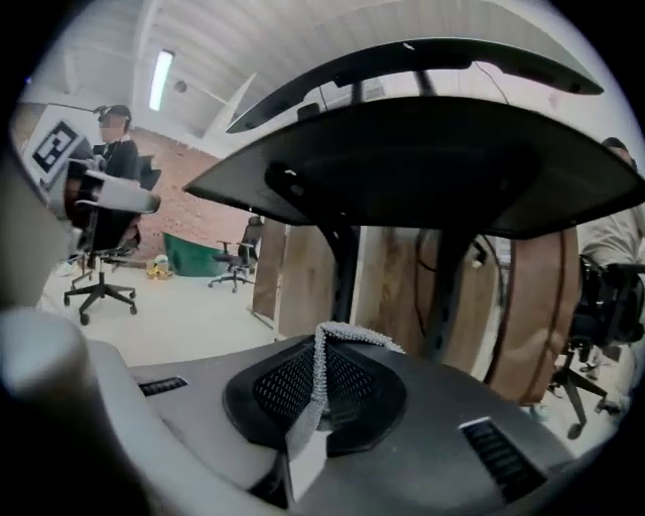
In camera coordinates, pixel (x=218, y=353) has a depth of 24.9in.
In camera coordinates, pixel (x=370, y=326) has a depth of 16.0in.
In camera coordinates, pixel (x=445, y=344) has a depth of 8.0in.
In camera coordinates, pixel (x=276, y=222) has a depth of 32.2in.
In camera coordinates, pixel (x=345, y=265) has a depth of 11.8in.
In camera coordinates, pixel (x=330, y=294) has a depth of 19.9in.
